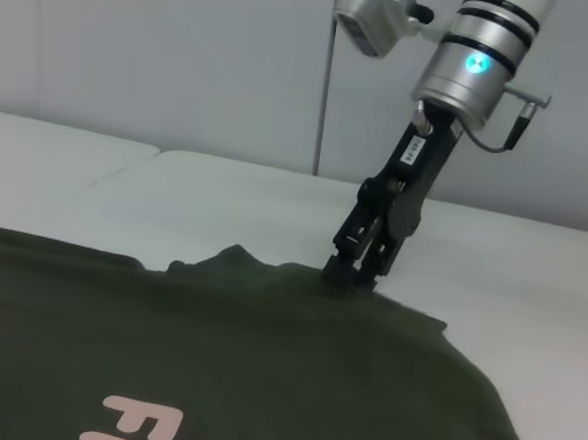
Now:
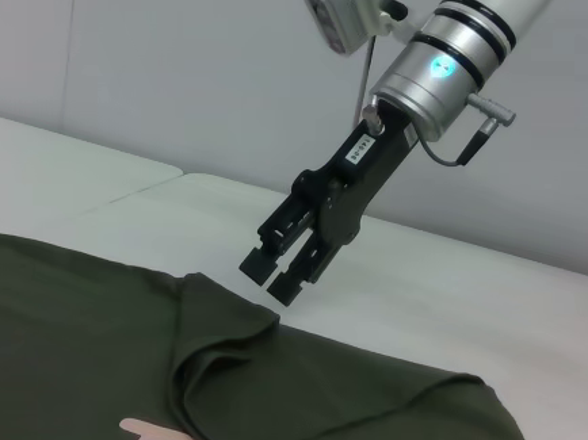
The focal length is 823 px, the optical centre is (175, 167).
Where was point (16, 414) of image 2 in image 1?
[2, 400]
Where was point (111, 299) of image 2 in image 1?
[92, 282]
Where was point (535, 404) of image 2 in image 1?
[509, 355]
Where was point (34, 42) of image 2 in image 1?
[3, 30]
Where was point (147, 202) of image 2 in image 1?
[124, 183]
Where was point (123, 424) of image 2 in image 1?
[107, 402]
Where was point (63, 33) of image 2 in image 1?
[31, 18]
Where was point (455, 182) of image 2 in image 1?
hidden
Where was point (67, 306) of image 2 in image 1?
[48, 291]
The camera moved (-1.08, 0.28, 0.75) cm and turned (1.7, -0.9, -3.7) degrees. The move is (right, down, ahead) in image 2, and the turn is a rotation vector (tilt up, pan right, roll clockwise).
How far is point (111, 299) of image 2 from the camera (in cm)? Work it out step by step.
Same point in image 1: (92, 282)
Lens distortion: small
Without the rotation = (92, 282) rotated by (-1.7, 0.9, 3.7) degrees = (97, 302)
Parallax in x = 97 - 111 = -14 px
Pixels from centre = 97 - 175 = -78 px
Depth = (focal length · move right - pixels from centre · move ahead) / parallax = (823 · (-1.08) - (-78) · 0.75) / (-14) = (-888.84 - (-58.5)) / (-14) = -830.34 / (-14) = 59.3 cm
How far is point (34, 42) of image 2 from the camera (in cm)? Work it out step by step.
Same point in image 1: (3, 30)
Lens distortion: small
Without the rotation = (3, 30) rotated by (-1.7, 0.9, 3.7) degrees = (26, 45)
Parallax in x = 26 - 34 = -8 px, too small to triangulate
Depth ≈ 101.7 cm
